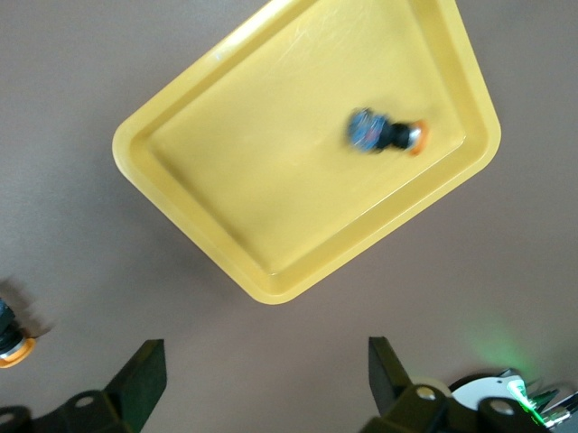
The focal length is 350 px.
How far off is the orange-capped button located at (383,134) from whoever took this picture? 36.2 cm
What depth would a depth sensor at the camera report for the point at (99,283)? 39.8 cm
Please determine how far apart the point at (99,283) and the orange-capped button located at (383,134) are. 35.6 cm
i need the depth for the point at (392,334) 51.6 cm
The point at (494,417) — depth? 9.2 cm
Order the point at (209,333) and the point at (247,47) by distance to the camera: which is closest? the point at (247,47)
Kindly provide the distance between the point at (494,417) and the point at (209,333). 41.1 cm
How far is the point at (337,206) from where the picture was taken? 40.8 cm
